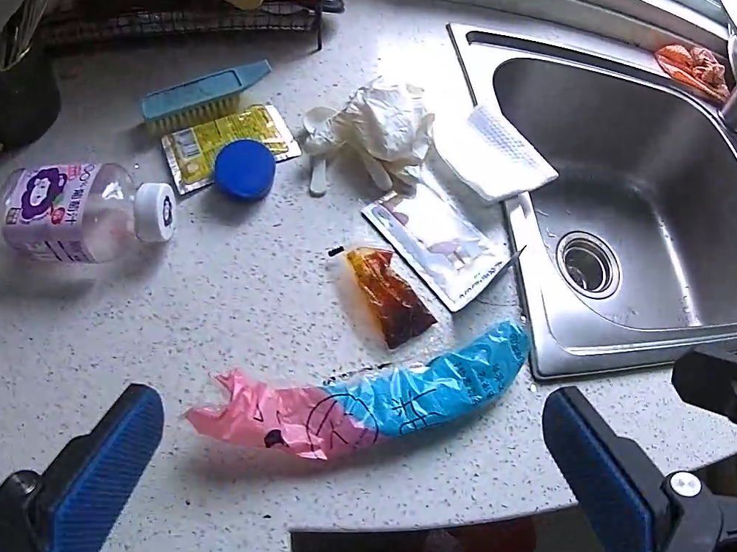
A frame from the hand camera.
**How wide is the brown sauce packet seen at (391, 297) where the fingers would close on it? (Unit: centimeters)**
2.8 centimeters.

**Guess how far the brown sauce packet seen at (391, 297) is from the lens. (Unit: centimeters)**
27.1 centimeters.

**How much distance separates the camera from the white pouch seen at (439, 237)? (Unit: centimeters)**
30.7 centimeters.

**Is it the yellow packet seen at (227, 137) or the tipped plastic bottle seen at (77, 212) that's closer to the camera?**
The tipped plastic bottle.

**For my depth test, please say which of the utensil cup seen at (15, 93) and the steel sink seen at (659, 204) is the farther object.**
The steel sink.

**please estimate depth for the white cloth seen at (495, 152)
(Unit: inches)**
13.2 inches.

